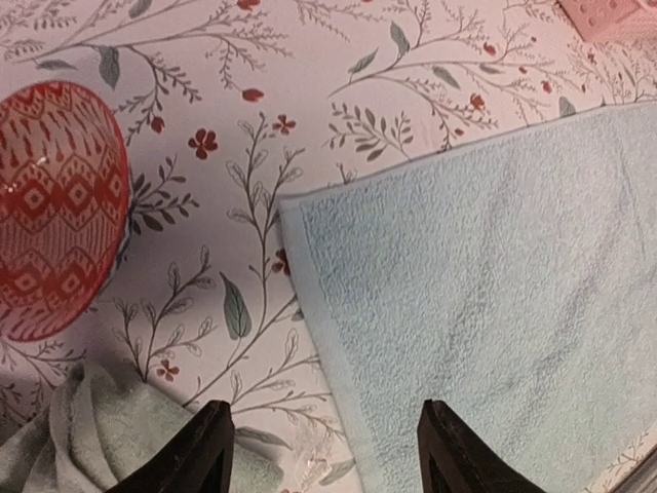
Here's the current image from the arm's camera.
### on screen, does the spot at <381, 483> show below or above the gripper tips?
below

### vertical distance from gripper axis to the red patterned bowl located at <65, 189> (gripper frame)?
up by 46 millimetres

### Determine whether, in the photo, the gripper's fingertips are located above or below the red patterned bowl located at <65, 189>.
below

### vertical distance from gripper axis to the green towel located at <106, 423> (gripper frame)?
down by 35 millimetres

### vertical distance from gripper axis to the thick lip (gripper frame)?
up by 9 millimetres

